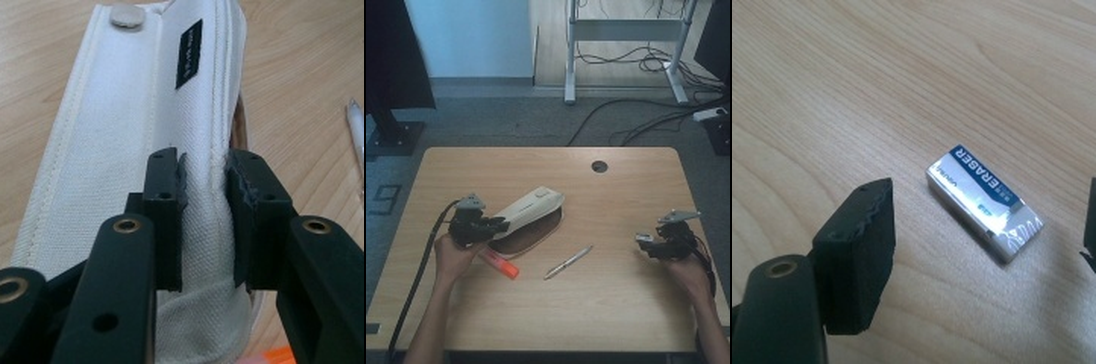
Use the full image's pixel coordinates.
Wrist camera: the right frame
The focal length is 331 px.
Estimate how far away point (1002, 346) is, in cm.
10.5
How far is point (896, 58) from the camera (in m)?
0.158
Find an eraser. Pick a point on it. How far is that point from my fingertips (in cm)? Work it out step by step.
Where the fingertips would meet: pixel (988, 200), depth ≈ 11.2 cm
Eraser: pixel (984, 200), depth ≈ 11.5 cm
Ahead = object depth − fingertip depth = 11.5 − 11.2 = 0.3 cm
Right of the fingertips ≈ -0.1 cm
Down from the fingertips ≈ 0.0 cm
Straight-line distance = √(ahead² + right² + down²) = √(0.3² + (-0.1)² + 0.0²) = 0.3 cm
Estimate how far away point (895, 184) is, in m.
0.130
